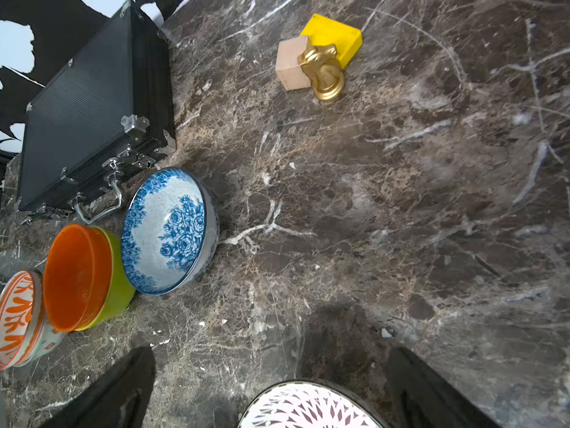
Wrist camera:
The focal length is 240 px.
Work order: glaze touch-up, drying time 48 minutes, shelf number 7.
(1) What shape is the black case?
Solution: The black case is a rectangular box.
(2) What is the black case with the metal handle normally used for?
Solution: Storing and carrying things
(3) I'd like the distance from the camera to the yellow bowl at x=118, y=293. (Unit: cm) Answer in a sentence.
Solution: The distance from the camera to the yellow bowl at x=118, y=293 comes out to 25.3 cm.
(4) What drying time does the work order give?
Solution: 48 minutes
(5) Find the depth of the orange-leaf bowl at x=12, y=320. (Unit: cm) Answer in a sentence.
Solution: In camera coordinates, the orange-leaf bowl at x=12, y=320 has a depth of 31.1 cm.
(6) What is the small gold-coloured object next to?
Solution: A yellow block and a light wooden-looking block
